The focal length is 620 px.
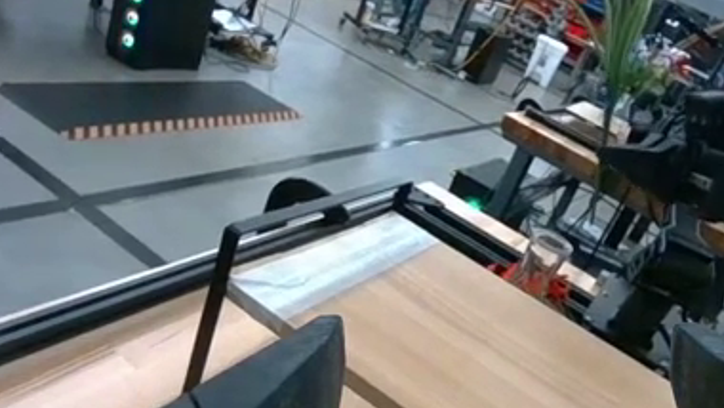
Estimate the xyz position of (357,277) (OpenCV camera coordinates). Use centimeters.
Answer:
(-0.2, 5.0, 42.2)

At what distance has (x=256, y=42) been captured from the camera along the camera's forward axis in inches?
163.51

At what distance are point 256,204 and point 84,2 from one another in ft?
7.23

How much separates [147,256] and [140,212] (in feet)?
0.87

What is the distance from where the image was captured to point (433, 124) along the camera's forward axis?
14.601 feet

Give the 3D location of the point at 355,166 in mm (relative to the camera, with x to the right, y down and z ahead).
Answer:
(-21, -188, 3267)

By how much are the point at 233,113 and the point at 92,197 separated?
47.62 inches

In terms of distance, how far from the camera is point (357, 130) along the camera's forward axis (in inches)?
148.09

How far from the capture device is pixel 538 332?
0.43 m

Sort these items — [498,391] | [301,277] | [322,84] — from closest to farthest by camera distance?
[498,391] → [301,277] → [322,84]

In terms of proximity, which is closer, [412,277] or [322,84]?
[412,277]

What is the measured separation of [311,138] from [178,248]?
141.9cm

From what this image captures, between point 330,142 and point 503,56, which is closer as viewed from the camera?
point 330,142

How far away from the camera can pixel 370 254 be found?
0.46 m

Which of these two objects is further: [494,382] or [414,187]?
[414,187]

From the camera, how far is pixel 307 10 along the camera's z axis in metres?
5.61

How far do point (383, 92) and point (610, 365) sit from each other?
435.4 cm

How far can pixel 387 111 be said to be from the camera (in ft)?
14.14

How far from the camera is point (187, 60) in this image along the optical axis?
3598mm

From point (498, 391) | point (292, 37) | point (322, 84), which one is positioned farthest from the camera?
point (292, 37)

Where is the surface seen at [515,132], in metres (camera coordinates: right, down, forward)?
(0.456, -0.212, 1.801)

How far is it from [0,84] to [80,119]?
340mm

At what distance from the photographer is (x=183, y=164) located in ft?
8.76
